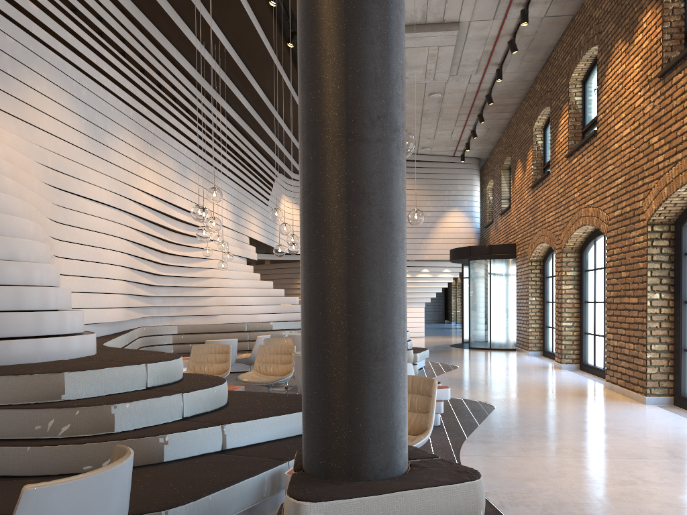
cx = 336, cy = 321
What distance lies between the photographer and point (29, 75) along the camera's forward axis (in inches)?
225

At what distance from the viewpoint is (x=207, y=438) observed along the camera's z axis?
3597mm

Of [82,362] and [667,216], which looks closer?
[82,362]

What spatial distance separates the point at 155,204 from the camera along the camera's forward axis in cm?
875

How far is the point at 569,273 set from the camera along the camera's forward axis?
1097 centimetres

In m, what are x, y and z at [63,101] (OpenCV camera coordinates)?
(-2.91, -2.34, 6.30)

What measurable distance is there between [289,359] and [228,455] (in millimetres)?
3930

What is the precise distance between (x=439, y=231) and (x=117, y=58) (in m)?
13.7

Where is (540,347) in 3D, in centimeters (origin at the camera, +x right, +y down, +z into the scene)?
(477, 60, 1385)

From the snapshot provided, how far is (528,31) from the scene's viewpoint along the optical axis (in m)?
10.7

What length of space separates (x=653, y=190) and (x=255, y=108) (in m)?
8.74

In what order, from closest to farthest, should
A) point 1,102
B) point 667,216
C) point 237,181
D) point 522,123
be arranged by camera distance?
point 1,102, point 667,216, point 237,181, point 522,123

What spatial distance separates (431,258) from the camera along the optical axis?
19857 mm

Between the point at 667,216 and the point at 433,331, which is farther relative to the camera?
the point at 433,331

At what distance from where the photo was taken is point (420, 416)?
412 centimetres

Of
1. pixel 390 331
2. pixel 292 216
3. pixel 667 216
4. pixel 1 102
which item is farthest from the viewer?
pixel 292 216

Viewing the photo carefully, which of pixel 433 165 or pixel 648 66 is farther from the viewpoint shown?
pixel 433 165

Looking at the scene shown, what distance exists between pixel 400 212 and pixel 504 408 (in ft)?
18.3

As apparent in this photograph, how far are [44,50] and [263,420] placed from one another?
469 centimetres

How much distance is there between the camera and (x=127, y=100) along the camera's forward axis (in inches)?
307

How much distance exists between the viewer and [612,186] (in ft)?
27.4

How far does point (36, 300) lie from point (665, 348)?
6.87m

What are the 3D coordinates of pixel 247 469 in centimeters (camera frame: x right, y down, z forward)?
(-50, 82, 330)
